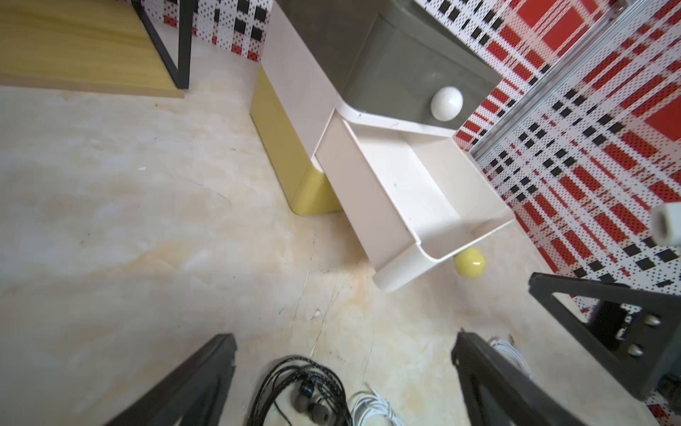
finger-to-drawer seen at (422, 205) gap ... 23.6cm
